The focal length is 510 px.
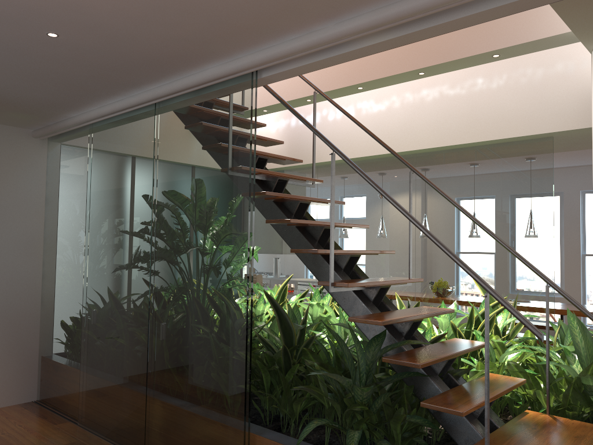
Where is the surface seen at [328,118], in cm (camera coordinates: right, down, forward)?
(34, -109, 538)

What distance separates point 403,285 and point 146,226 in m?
1.69

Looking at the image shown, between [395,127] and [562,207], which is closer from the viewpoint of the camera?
[395,127]

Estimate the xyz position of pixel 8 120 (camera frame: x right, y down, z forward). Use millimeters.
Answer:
(-2318, -824, 4140)

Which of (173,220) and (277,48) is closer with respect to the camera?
(277,48)

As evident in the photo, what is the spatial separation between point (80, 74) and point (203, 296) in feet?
4.85

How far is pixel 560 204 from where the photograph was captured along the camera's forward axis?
8269 mm

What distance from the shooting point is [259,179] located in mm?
3353

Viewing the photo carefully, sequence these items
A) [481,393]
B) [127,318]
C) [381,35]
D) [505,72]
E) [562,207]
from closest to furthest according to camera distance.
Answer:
1. [381,35]
2. [481,393]
3. [127,318]
4. [505,72]
5. [562,207]

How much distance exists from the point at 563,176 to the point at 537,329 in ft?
23.6

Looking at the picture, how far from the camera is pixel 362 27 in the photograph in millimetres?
2150

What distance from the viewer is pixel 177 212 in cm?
313

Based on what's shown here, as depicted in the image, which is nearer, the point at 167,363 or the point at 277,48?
the point at 277,48

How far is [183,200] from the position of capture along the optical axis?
10.1ft

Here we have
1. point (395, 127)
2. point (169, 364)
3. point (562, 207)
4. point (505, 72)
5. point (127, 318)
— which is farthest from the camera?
point (562, 207)

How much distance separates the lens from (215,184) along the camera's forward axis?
9.50 feet

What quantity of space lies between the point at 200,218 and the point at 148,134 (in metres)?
0.81

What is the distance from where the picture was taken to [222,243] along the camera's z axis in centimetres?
283

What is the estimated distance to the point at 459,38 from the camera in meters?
3.62

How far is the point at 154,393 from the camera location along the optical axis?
3.19 meters

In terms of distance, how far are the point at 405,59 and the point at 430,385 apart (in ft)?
8.14

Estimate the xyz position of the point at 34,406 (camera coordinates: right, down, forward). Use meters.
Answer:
(-2.19, 1.54, 4.29)

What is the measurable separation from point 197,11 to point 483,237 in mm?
3142
